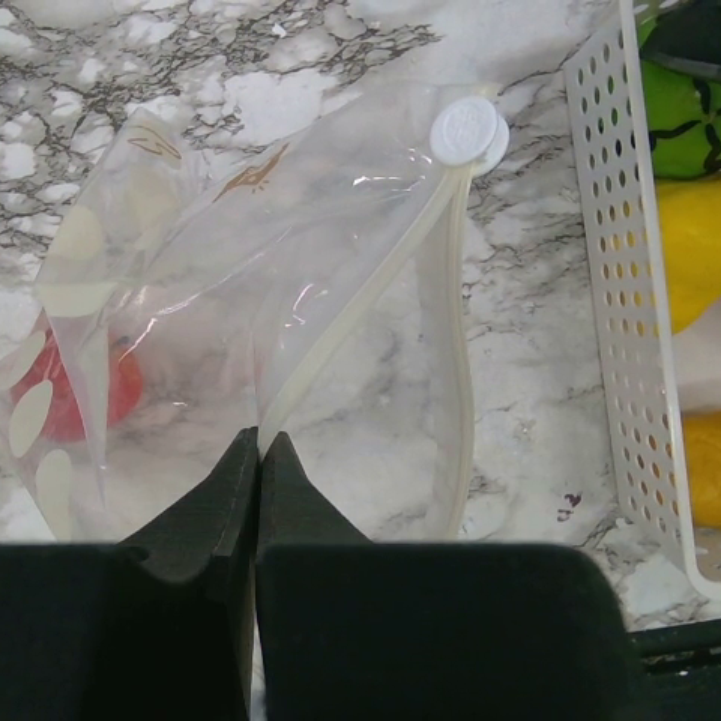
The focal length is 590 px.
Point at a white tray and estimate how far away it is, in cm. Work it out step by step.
Position in the image: (625, 286)
Edges: (578, 52), (706, 597)
Size in pixels = √((706 − 578)² + (597 − 52)²) = 560 px
Physical size ≈ 28.2 cm
Distance = focal length × physical size ÷ size in pixels = 590 × 28.2 ÷ 560 = 29.7 cm
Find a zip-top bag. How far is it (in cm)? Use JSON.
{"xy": [227, 271], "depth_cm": 34.8}
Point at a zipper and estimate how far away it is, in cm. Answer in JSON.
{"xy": [461, 361], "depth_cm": 35.1}
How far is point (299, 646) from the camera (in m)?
0.030
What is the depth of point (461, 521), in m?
0.365
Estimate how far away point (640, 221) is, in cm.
26.6
